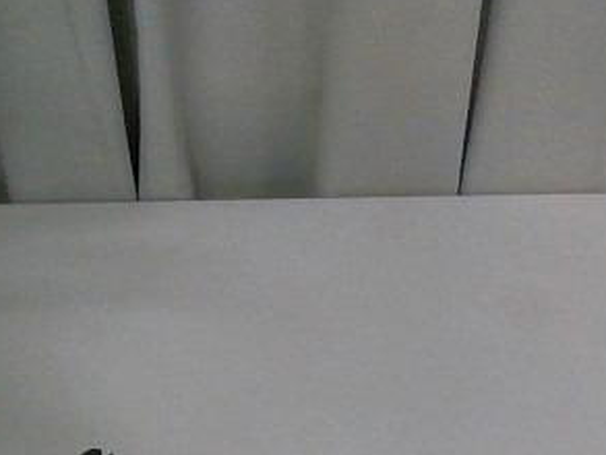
[request] Estimate the distance from the camera to the surface at 418,437. (in centimetres) A rough figure will do. Digits only.
[reply] 36
[request] What is the depth value of the surface at 598,52 (centimetres)? A rough figure will do. Digits only.
[reply] 50
[request] How far do you reckon the surface at 410,34 is from the surface at 418,437 (centimetres)? A rough figure will do. Digits only.
[reply] 25
[request] What's the depth of the surface at 251,162 in this frame (centimetres)? A rough figure will do. Digits only.
[reply] 56
[request] Say the depth of the surface at 303,147. (in centimetres) A rough figure will do. Digits only.
[reply] 55
[request] Looking at this photo, is the surface at 410,34 or the surface at 133,360 farther from where the picture was taken?
[reply] surface at 410,34
[request] Estimate the camera's range to the surface at 590,158. (in centimetres) A rough figure will do. Digits only.
[reply] 54
